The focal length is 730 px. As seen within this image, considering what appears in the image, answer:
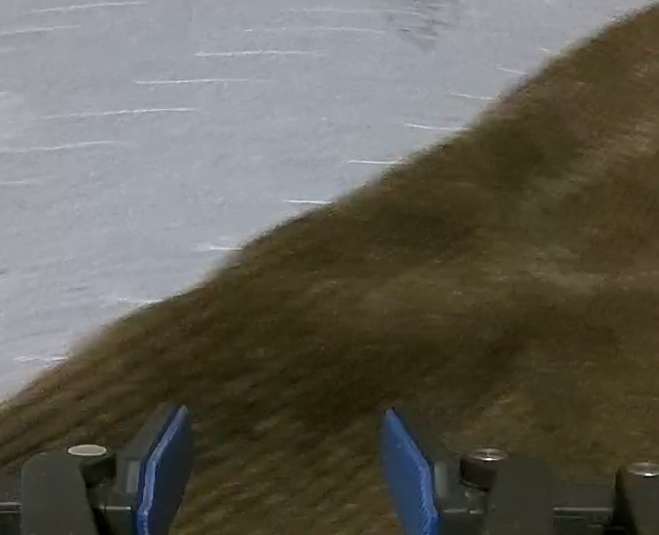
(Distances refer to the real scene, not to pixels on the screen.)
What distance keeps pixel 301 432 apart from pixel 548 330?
0.117 m

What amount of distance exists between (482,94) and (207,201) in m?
0.192

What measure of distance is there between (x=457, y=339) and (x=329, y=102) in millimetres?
206

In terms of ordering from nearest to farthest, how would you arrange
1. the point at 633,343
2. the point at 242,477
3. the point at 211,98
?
the point at 242,477, the point at 633,343, the point at 211,98

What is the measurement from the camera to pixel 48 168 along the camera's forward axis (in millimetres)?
384

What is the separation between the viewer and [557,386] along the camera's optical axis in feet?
0.932

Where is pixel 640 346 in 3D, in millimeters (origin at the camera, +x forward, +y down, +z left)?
(301, 36, -139)

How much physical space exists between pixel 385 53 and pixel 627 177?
7.41 inches

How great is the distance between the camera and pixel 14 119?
41.7 cm

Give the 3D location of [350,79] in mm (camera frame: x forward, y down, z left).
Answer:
(456, -121, -14)

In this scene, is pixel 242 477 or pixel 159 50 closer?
pixel 242 477

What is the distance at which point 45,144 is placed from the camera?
401mm

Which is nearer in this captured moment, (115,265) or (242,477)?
(242,477)

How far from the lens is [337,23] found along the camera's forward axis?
19.93 inches

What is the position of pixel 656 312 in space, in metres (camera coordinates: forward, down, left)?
(0.315, 0.022, -0.153)

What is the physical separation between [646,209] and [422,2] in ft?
0.868

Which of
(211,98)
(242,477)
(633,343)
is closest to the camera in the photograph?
(242,477)

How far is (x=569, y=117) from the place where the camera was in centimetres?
41.1

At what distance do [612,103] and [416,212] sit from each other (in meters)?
0.193

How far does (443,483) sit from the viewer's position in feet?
0.338

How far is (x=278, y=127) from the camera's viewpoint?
41.9cm

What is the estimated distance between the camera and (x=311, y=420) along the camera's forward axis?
0.845ft

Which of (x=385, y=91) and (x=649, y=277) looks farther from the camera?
(x=385, y=91)
